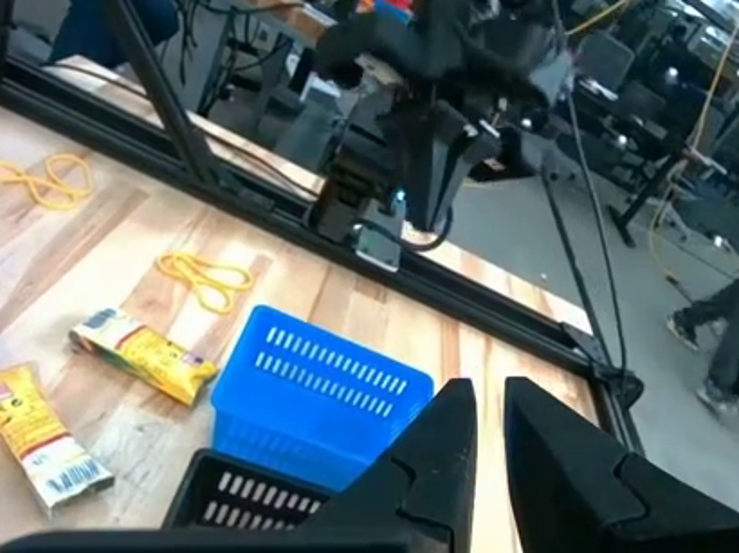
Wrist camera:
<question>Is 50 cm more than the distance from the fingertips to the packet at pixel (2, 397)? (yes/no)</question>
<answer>Yes.</answer>
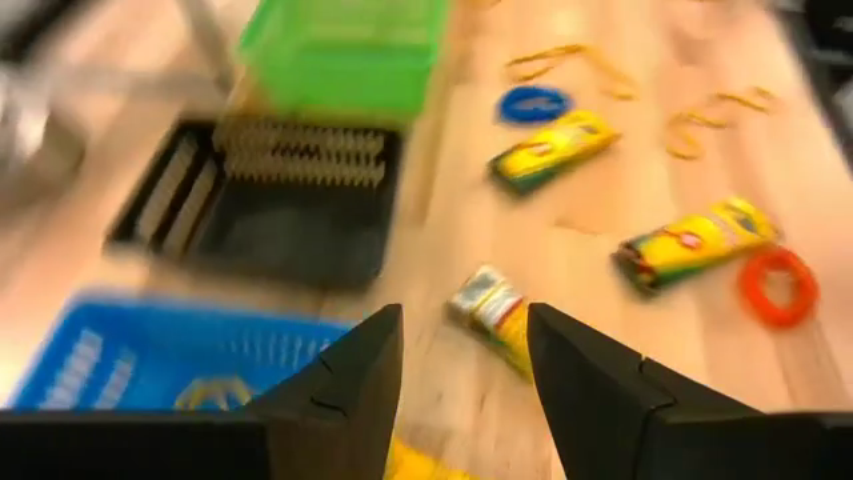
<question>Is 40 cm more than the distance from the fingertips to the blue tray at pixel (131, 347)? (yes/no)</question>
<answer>Yes.</answer>
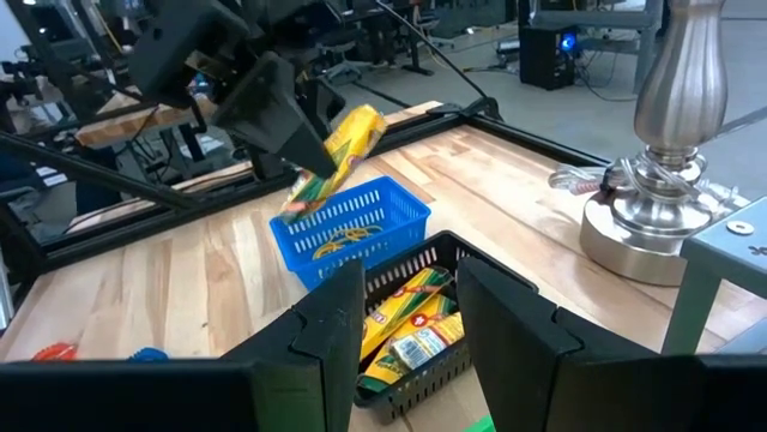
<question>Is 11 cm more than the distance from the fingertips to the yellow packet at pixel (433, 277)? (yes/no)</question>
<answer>No.</answer>
